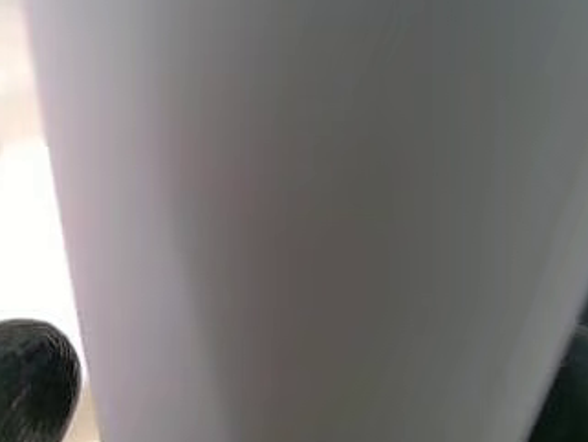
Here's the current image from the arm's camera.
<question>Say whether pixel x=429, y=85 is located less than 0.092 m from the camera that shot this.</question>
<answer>yes</answer>
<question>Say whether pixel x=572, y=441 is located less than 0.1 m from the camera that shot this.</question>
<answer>yes</answer>
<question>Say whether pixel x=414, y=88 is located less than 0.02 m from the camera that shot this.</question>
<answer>no</answer>
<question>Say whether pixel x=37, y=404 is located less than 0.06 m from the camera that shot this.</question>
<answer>no</answer>
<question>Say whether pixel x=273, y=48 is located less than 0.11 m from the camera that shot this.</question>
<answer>yes</answer>
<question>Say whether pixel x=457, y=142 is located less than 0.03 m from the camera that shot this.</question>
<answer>no</answer>
